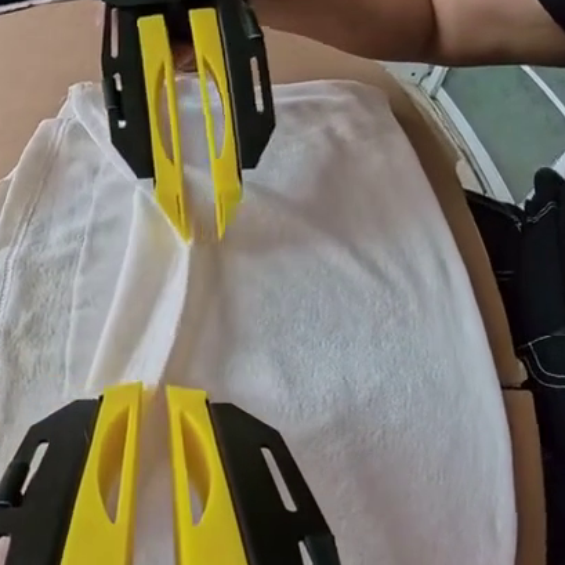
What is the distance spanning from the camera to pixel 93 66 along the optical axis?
1.716 feet

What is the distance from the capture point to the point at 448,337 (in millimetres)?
369

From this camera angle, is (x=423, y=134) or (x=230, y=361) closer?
(x=230, y=361)

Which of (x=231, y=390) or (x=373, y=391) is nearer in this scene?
(x=231, y=390)

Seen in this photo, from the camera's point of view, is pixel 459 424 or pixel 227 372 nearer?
pixel 227 372

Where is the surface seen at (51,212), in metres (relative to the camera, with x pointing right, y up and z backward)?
(-0.211, 0.078, -0.330)

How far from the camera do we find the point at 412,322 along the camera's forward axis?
0.367m

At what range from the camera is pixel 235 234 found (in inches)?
14.26

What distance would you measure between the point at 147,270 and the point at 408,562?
0.314 m

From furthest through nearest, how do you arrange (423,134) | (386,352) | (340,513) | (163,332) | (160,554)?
(423,134), (386,352), (163,332), (340,513), (160,554)

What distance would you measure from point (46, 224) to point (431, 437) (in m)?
0.389

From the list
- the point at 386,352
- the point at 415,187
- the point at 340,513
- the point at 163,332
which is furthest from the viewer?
the point at 415,187

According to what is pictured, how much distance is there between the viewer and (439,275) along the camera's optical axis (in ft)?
1.340

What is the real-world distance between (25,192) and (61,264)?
10.1 centimetres

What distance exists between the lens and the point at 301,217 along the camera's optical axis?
0.396 metres

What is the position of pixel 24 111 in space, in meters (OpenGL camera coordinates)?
(-0.320, 0.258, -0.437)

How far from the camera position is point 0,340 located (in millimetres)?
246

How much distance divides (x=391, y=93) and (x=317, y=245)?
42.3 cm

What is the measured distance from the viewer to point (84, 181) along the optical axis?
360mm

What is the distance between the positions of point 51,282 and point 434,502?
1.198 feet

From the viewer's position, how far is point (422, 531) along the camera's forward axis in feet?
0.854

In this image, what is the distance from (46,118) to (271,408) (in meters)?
0.451

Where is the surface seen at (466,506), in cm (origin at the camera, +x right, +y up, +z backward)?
(16.7, -16.7, -28.2)
